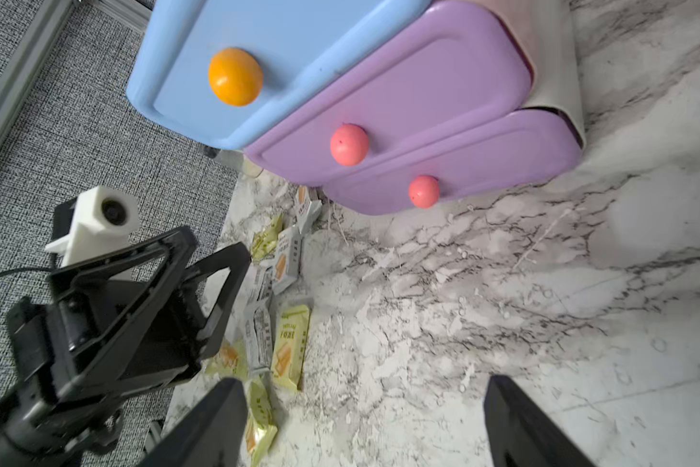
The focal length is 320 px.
[request] Follow the gripper's pointing line: does it get within 2 centimetres of the pink-red knob at (348,140)? Answer yes or no.
[reply] no
[request] Say which of the purple drawer at (444,80) and the yellow packet at (294,318) is closer to the gripper's fingertips.
[reply] the purple drawer
[request] How much does the wrist need to advance for the fingertips to be even with the pink-red knob at (348,140), in centimetres? Roughly is fine.
[reply] about 11 centimetres
